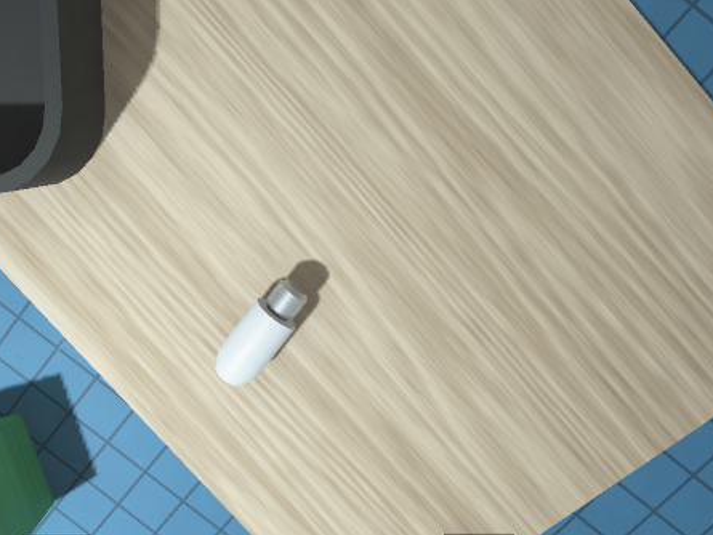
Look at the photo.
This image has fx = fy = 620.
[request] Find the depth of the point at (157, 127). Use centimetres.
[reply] 24.7
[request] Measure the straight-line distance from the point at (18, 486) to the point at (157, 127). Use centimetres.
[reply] 16.8
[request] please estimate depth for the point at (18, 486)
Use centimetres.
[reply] 25.4
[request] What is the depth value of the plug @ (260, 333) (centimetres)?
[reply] 24.6
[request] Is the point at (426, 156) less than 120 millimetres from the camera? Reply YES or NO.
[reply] NO
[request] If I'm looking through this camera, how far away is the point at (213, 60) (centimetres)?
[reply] 24.3
